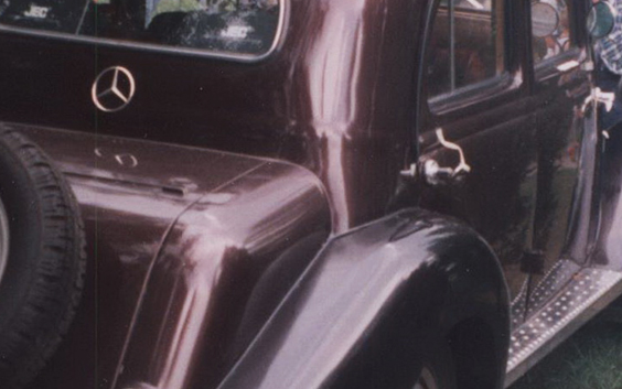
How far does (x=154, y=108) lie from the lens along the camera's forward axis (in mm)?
3829

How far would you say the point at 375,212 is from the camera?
3727 mm

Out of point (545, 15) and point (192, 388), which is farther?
point (545, 15)

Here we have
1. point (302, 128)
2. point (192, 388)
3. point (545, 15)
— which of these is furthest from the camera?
point (545, 15)

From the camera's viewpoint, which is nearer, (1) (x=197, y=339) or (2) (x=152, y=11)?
(1) (x=197, y=339)

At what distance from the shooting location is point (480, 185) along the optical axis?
4.36 meters

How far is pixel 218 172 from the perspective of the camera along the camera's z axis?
3.50 meters

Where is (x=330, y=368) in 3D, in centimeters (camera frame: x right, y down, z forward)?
(5, 42, 309)

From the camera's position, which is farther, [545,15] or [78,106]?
[545,15]

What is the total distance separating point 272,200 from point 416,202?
0.69 m

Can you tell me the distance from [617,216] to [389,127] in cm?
213

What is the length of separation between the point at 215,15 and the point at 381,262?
3.37 ft

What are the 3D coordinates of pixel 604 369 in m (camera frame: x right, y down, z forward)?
(1.32, 0.79, 5.83)

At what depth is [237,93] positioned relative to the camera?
12.3 ft

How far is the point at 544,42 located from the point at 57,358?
2.79 metres

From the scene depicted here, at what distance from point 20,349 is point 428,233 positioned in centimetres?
132

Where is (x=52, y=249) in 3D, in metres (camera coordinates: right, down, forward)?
(-0.59, 0.13, 2.91)

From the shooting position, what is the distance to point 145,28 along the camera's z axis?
4070mm

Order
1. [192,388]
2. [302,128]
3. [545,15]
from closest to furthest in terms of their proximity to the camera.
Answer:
[192,388], [302,128], [545,15]

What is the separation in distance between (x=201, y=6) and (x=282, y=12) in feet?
1.13

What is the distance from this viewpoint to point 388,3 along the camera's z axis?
3.84 meters

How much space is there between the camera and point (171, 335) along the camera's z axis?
118 inches

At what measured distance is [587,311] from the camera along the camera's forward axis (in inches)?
199
